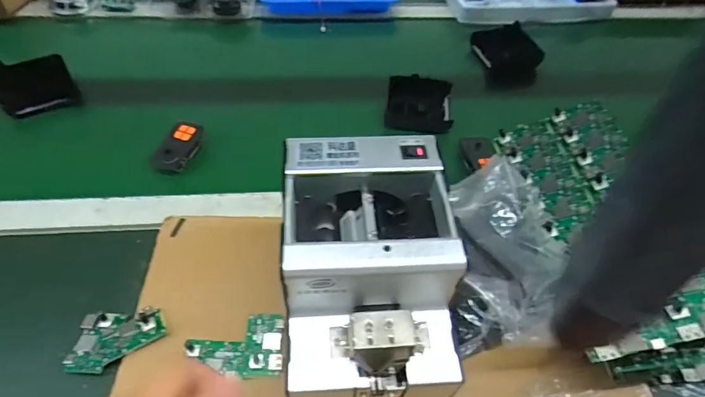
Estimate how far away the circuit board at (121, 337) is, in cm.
39.1
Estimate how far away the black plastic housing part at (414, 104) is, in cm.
62.2
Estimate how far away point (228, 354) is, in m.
0.380
